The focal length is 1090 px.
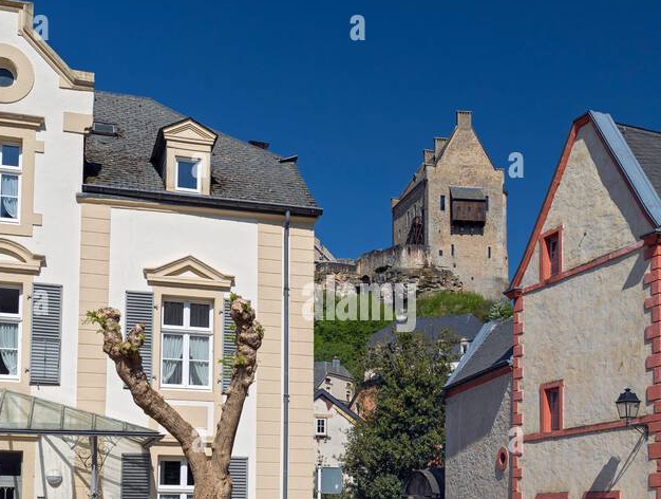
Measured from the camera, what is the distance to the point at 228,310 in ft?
68.0

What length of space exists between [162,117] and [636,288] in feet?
35.7

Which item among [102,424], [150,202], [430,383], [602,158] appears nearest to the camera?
[102,424]

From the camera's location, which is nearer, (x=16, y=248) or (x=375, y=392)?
(x=16, y=248)

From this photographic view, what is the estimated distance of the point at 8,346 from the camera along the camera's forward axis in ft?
63.7

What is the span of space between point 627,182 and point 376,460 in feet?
64.1

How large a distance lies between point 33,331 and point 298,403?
16.7ft

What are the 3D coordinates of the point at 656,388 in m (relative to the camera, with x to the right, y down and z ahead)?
(6.54, 2.78, 21.59)

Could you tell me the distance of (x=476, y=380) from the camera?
31.3 m

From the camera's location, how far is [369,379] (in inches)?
2408

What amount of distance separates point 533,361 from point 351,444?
16.4 m

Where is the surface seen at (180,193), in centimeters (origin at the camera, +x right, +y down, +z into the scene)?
(-283, -103, 2087)

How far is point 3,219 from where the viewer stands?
65.5 ft

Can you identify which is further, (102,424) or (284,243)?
(284,243)

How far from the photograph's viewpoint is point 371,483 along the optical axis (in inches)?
1583

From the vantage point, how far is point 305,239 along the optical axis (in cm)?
2160

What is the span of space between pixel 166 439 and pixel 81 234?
4065mm

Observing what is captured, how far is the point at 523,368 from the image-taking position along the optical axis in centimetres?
2769

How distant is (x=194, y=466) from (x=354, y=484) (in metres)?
28.5

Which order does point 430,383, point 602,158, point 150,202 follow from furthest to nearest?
1. point 430,383
2. point 602,158
3. point 150,202

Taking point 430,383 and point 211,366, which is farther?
point 430,383

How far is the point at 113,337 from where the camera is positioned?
14581 millimetres

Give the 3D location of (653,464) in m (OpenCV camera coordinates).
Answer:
(6.42, 4.26, 21.26)
